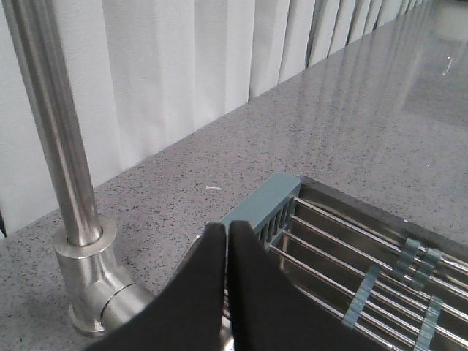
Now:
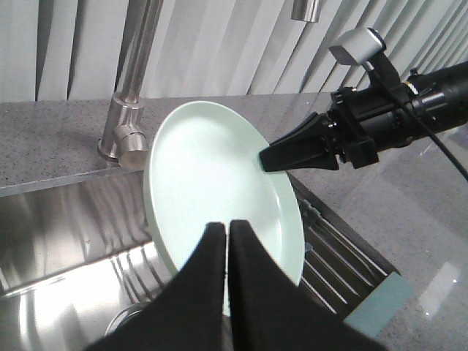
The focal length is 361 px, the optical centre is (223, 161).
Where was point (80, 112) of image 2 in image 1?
[28, 252]
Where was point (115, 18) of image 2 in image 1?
[18, 92]
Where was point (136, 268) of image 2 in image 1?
out of view
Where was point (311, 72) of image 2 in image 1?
[313, 36]
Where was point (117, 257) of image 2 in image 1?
out of view
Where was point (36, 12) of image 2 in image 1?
out of view
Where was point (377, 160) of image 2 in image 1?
moved
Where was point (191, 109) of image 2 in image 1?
out of view
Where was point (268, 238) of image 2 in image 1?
out of view
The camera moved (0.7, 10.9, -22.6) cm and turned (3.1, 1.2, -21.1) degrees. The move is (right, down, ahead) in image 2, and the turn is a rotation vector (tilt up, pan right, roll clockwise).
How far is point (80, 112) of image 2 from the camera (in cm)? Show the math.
Match in image 1: (28, 252)
Lens distortion: small
Without the rotation = (28, 252) rotated by (-3.1, -1.2, 21.1) degrees = (-8, 194)
Disparity in x = -8 - 80 = -88 px
Pixels from centre = -8 - 223 = -231 px
Depth = (focal length * move right - pixels from centre * move ahead) / disparity = (361 * 0.7 - (-231) * (-22.6)) / (-88) = (252.7 - 5220.6) / (-88) = -4967.9 / (-88) = 56.5 cm
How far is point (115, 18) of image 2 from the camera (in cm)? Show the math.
Match in image 1: (18, 92)
Lens distortion: small
Without the rotation = (18, 92) rotated by (-3.1, -1.2, 21.1) degrees = (46, 41)
Disparity in x = 46 - 115 = -69 px
Pixels from centre = 46 - 223 = -177 px
Depth = (focal length * move right - pixels from centre * move ahead) / disparity = (361 * 0.7 - (-177) * (-22.6)) / (-69) = (252.7 - 4000.2) / (-69) = -3747.5 / (-69) = 54.3 cm
